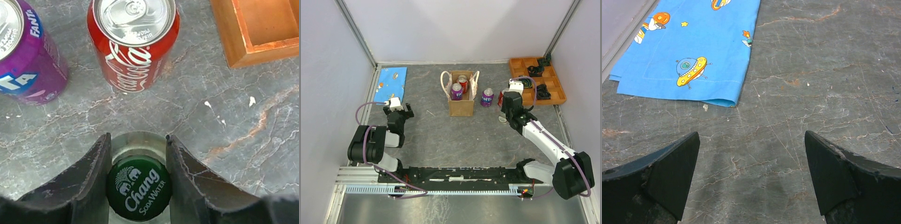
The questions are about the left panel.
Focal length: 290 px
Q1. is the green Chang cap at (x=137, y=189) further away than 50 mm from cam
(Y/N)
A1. Y

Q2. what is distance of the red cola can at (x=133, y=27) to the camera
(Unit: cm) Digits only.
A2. 18.3

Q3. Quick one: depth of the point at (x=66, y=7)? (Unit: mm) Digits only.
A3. 301

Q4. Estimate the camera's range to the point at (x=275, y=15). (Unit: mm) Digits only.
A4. 313

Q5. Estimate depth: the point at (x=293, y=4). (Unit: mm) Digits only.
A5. 312

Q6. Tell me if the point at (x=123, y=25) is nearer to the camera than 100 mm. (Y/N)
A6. N

